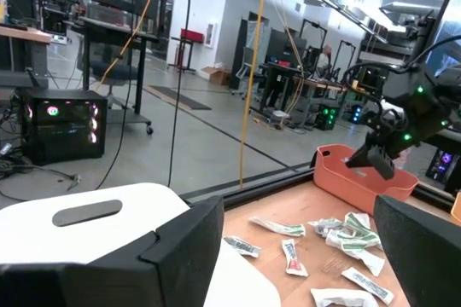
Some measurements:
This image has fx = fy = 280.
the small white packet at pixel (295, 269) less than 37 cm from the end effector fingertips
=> Yes
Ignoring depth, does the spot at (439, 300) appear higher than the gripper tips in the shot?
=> No
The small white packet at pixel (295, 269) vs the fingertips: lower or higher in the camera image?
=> Lower
